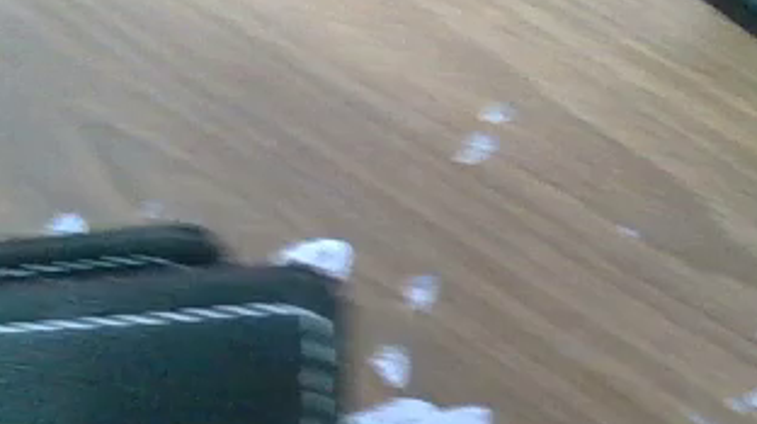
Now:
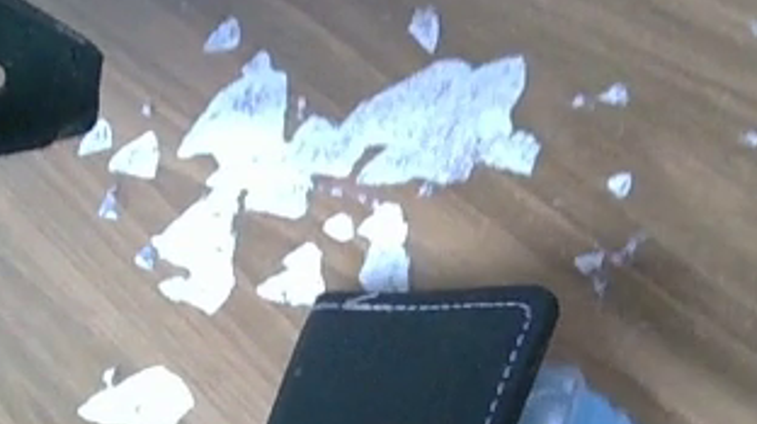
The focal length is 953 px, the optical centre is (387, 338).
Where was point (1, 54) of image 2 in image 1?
moved
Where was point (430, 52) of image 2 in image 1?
[400, 389]
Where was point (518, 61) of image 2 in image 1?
[482, 412]
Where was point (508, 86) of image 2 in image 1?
out of view
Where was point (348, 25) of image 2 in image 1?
hidden
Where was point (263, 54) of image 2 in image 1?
hidden
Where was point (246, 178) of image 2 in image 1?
out of view
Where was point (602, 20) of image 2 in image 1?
[560, 388]
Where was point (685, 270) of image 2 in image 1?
out of view
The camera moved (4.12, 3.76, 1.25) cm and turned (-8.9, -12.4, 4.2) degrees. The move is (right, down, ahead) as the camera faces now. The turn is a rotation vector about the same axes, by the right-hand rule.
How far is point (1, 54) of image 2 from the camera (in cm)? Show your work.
Match in image 1: it moved, so can't triangulate
Depth by eye ≈ 15.1 cm
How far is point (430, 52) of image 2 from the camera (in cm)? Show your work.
Match in image 1: (400, 389)
Lens distortion: small
With the camera's turn undone = (400, 389) rotated by (8.9, 12.4, -4.2) degrees = (609, 231)
Disparity in x = 609 - 430 = 179 px
Pixels from centre = 609 - 387 = 222 px
Depth = (focal length · move right - pixels from centre · move ahead) / disparity = (953 · 4.12 - 222 · 1.25) / 179 = (3926.36 - 277.5) / 179 = 3648.86 / 179 = 20.4 cm
